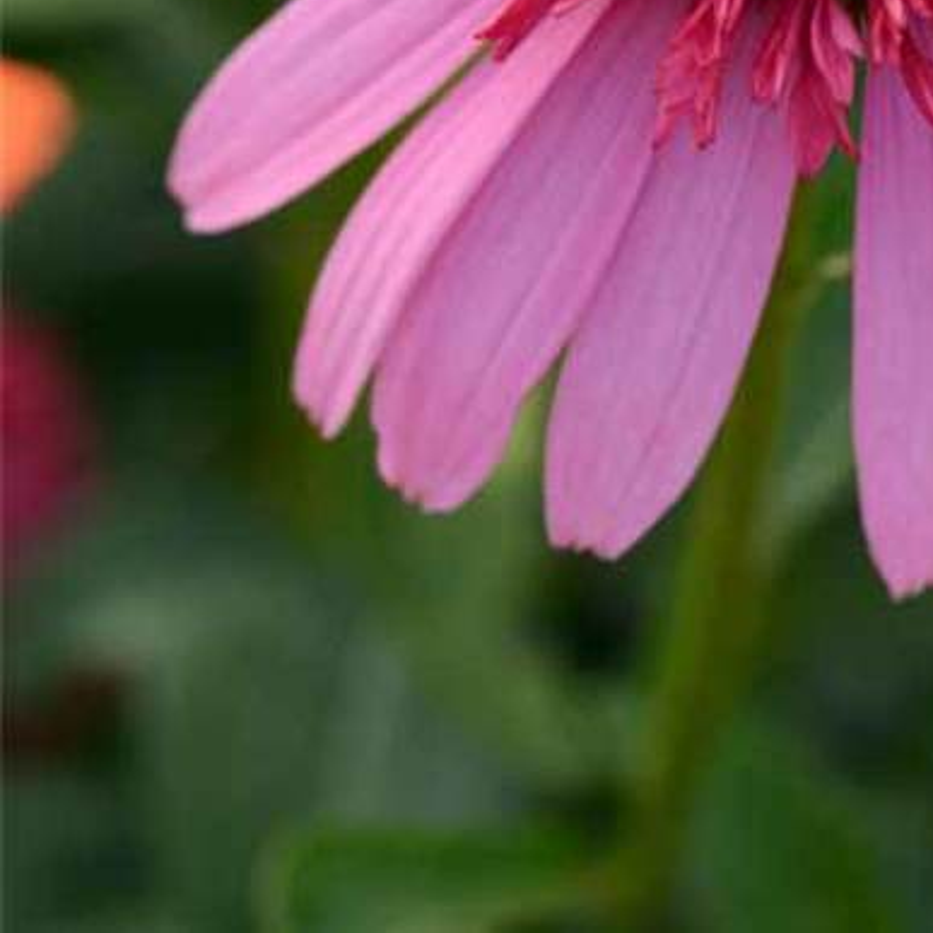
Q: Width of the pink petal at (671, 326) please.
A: 0.4 inches
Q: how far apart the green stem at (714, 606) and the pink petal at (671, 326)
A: 2.6 inches
